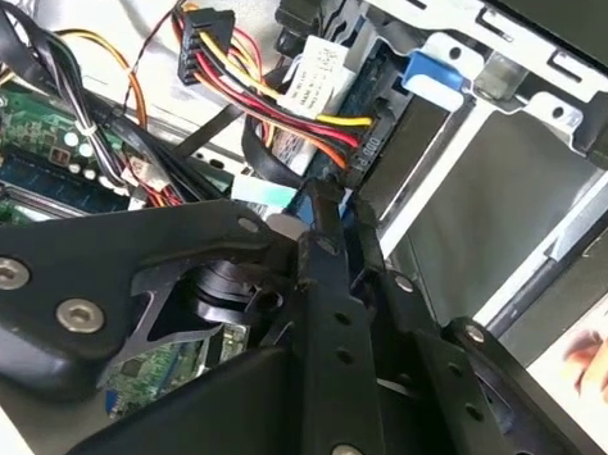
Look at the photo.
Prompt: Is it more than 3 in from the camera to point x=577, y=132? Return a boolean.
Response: true

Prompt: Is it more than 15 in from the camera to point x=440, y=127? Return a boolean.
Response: false

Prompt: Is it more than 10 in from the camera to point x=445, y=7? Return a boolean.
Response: false

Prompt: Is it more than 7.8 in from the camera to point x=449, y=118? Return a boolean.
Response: false

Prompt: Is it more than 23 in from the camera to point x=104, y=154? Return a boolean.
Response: false

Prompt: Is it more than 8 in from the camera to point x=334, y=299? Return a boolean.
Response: false

